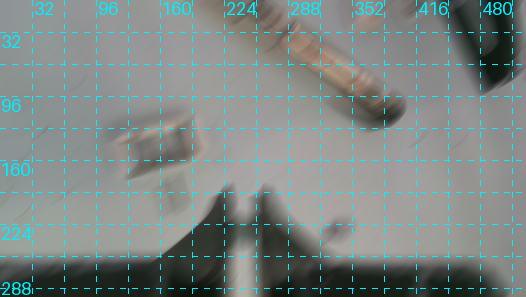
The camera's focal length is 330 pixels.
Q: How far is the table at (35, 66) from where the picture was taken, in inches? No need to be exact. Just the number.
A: 9
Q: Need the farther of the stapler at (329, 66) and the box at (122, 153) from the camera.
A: stapler
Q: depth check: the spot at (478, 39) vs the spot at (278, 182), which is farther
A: spot at (478, 39)
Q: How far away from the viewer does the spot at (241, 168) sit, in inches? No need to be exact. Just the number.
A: 11
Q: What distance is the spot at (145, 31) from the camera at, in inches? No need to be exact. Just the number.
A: 11
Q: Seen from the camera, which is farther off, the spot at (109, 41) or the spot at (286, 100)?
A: spot at (286, 100)
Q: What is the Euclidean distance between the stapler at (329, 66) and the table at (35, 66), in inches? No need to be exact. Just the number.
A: 10
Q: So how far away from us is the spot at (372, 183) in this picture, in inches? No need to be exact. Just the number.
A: 14
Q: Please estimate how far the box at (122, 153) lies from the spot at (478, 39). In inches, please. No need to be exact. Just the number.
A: 18
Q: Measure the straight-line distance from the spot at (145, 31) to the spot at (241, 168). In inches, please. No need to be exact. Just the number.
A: 6
